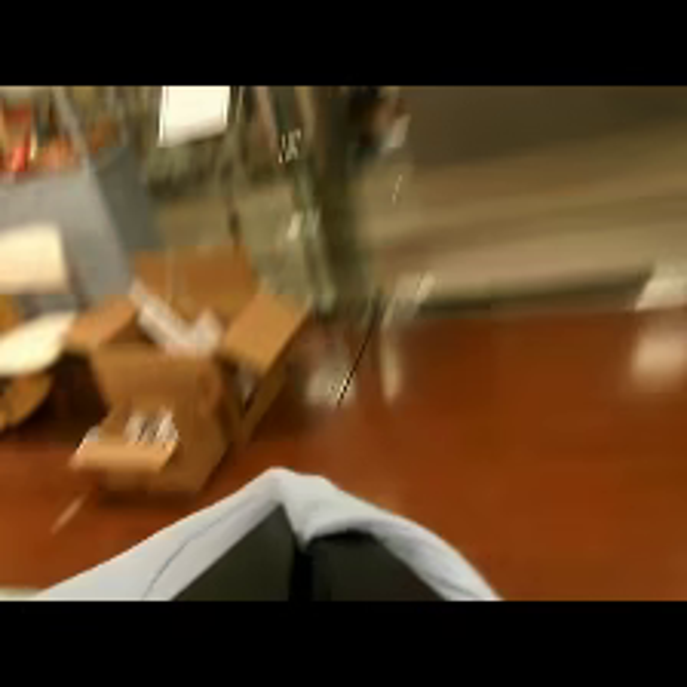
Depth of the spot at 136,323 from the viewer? About 2.22 m
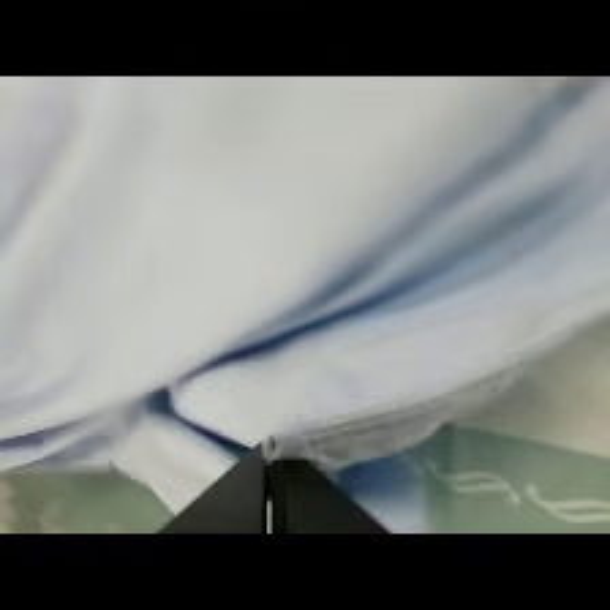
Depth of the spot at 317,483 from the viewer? About 0.16 m
